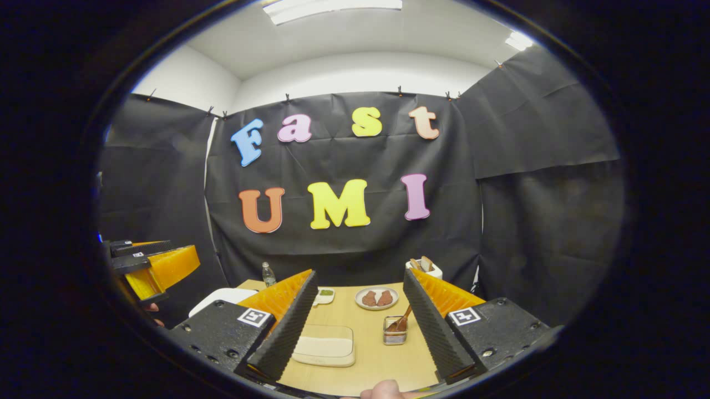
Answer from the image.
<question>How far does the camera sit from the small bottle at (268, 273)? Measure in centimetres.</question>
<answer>approx. 71.3cm</answer>
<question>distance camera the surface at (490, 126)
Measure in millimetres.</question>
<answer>approx. 776mm</answer>
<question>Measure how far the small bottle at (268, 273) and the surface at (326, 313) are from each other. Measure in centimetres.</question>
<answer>approx. 34.7cm</answer>
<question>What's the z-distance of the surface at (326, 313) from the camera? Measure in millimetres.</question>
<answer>approx. 604mm</answer>
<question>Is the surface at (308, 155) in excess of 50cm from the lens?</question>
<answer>yes</answer>
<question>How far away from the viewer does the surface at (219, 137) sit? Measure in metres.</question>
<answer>approx. 0.893m</answer>
